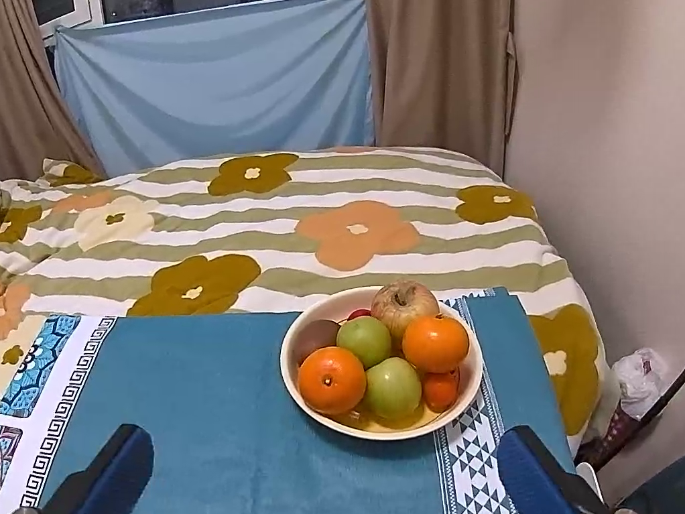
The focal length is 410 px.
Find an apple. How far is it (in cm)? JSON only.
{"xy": [393, 389], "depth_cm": 34.7}
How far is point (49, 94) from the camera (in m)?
1.233
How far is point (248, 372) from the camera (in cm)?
43.3
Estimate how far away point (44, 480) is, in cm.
32.7
